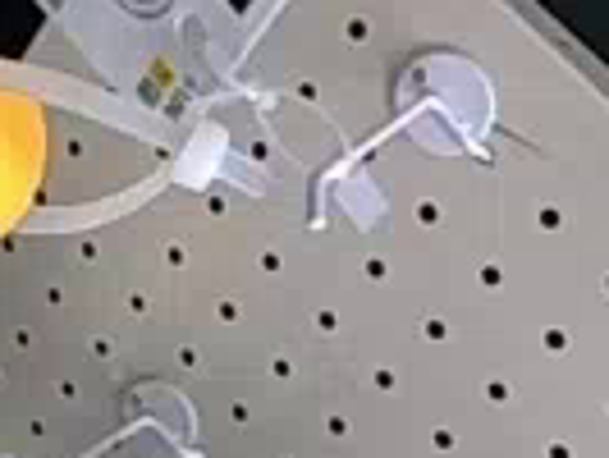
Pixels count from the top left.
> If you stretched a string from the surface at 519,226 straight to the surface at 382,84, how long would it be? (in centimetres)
Around 6.4 centimetres.
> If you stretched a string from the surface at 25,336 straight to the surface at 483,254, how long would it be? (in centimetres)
Around 21.1 centimetres.
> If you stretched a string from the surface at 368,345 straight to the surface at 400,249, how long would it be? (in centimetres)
Around 3.9 centimetres.
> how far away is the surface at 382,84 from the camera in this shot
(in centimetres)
Around 32.4 centimetres.
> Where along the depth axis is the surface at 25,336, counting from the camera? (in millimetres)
Around 435 millimetres.
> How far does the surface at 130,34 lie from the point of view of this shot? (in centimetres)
Around 27.3 centimetres.
